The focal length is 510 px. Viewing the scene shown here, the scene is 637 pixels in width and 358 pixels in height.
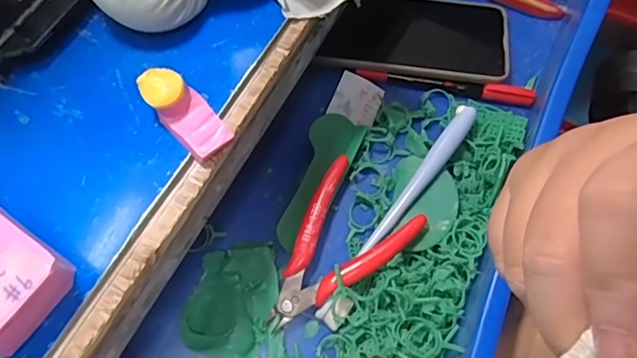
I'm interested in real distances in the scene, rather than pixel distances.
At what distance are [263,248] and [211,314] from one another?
0.179 ft

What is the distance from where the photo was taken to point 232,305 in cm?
33.5

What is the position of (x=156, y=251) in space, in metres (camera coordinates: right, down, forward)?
(-0.073, 0.033, 0.228)

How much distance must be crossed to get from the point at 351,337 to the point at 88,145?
198 millimetres

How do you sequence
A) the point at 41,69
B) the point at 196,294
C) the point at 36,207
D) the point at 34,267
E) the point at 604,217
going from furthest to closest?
the point at 196,294 > the point at 41,69 > the point at 36,207 > the point at 34,267 > the point at 604,217

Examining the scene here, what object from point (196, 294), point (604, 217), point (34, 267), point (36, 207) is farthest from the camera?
point (196, 294)

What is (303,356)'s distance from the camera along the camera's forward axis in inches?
13.28

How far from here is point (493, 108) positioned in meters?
0.391

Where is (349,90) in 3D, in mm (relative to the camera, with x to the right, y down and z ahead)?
(24, -68, 387)

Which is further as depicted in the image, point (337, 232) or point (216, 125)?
point (337, 232)

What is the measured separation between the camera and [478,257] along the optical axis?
0.336 metres

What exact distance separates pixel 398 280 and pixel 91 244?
19.8cm

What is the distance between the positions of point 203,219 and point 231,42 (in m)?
0.094

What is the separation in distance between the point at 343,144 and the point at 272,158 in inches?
2.09

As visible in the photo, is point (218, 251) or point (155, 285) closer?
point (155, 285)

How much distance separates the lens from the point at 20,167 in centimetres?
24.0

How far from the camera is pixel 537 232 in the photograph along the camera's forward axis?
13.8cm

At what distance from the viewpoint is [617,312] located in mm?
116

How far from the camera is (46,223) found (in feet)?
0.752

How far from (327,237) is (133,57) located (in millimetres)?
177

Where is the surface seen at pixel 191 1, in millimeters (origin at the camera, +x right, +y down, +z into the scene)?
(-64, -89, 254)

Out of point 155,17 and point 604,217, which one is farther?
point 155,17

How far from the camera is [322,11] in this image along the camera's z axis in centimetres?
26.9
